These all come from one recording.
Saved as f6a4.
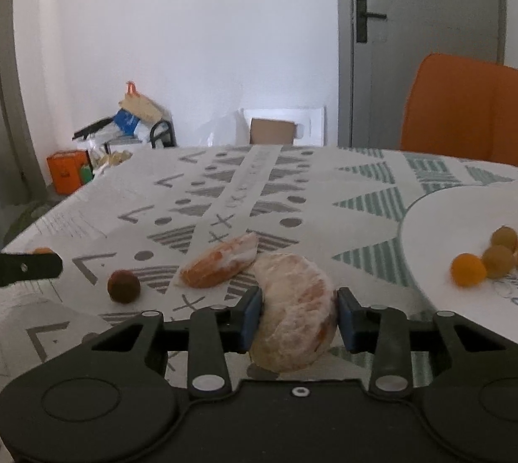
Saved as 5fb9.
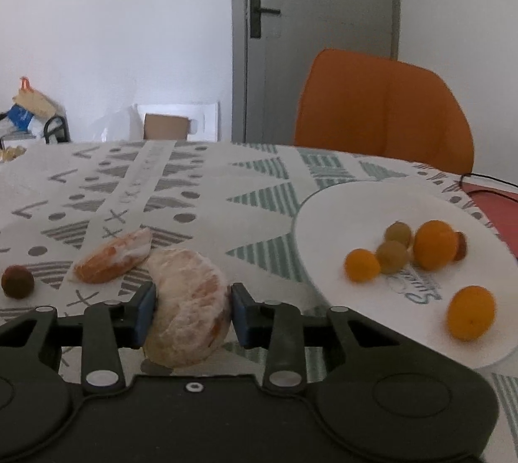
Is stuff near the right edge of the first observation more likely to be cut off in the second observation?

no

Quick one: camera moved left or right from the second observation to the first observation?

left

